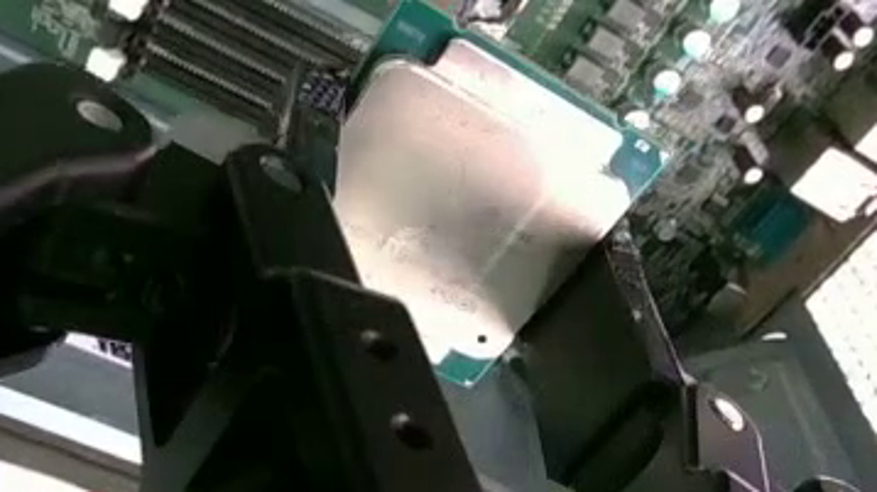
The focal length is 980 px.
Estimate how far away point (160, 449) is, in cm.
10.8
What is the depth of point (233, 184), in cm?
10.9
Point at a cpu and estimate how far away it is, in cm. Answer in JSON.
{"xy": [493, 204], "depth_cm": 14.8}
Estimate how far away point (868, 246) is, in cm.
29.2
